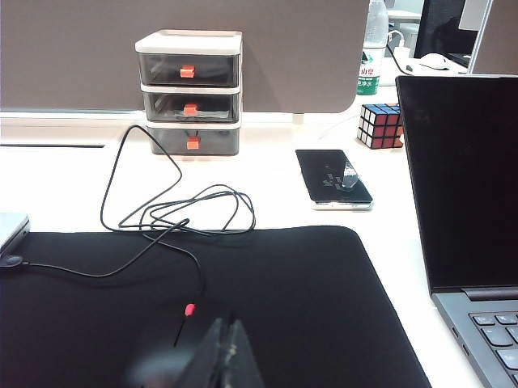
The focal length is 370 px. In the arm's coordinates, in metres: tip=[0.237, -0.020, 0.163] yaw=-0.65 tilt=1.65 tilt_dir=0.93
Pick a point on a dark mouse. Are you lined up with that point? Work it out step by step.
Dark mouse: pixel (165, 347)
Spot straight below the gripper: below the image
Gap right in the image ≈ -0.057 m
Gap up in the image ≈ 0.109 m
Image right, in the arm's axes = (cos(yaw), sin(yaw)) = (cos(-0.65), sin(-0.65)) = (0.796, -0.605)
Image up, in the arm's axes = (-sin(yaw), cos(yaw)) = (0.605, 0.796)
Move = gap right × image right + gap up × image up = -0.057 × (0.796, -0.605) + 0.109 × (0.605, 0.796) = (0.021, 0.121) m
Goal = tip + move = (0.237, -0.020) + (0.021, 0.121) = (0.258, 0.101) m
Distance to move = √(0.021² + 0.121²) = 0.123 m
Lined up (within 0.02 m)? 0.123 ≥ 0.02, so no
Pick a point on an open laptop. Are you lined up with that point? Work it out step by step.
Open laptop: pixel (460, 179)
Spot straight below the gripper: below the image
Gap right in the image ≈ 0.176 m
Gap up in the image ≈ 0.228 m
Image right, in the arm's axes = (cos(yaw), sin(yaw)) = (cos(-0.65), sin(-0.65)) = (0.796, -0.605)
Image up, in the arm's axes = (-sin(yaw), cos(yaw)) = (0.605, 0.796)
Move = gap right × image right + gap up × image up = 0.176 × (0.796, -0.605) + 0.228 × (0.605, 0.796) = (0.278, 0.075) m
Goal = tip + move = (0.237, -0.020) + (0.278, 0.075) = (0.515, 0.055) m
Distance to move = √(0.278² + 0.075²) = 0.288 m
Lined up (within 0.02 m)? 0.288 ≥ 0.02, so no
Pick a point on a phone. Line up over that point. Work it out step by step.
Phone: pixel (333, 179)
Spot straight below the gripper: below the image
Gap right in the image ≈ 0.095 m
Gap up in the image ≈ 0.369 m
Image right, in the arm's axes = (cos(yaw), sin(yaw)) = (cos(-0.65), sin(-0.65)) = (0.796, -0.605)
Image up, in the arm's axes = (-sin(yaw), cos(yaw)) = (0.605, 0.796)
Move = gap right × image right + gap up × image up = 0.095 × (0.796, -0.605) + 0.369 × (0.605, 0.796) = (0.299, 0.236) m
Goal = tip + move = (0.237, -0.020) + (0.299, 0.236) = (0.536, 0.216) m
Distance to move = √(0.299² + 0.236²) = 0.381 m
Lined up already (within 0.02 m)? 0.381 ≥ 0.02, so no
